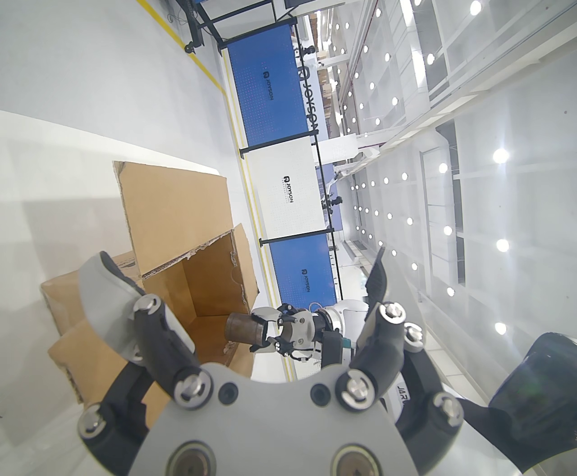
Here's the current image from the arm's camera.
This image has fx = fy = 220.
Q1. How far away from the viewer does the box at pixel (181, 211) sit? No need to be exact.
A1. Around 0.3 meters

Q2. Say the depth of the point at (284, 116). No need to be exact.
A2. Around 3.0 meters

Q3. the camera and the held cylinder at pixel (244, 327) more than 0.5 meters apart? True or false?
A3. False

Q4. Please tell me the depth of the point at (459, 93) as seen from the camera. No need to be exact.
A4. Around 3.4 meters

Q5. Tell me the distance from the viewpoint to the point at (488, 383). No need to be exact.
A5. Around 3.9 meters

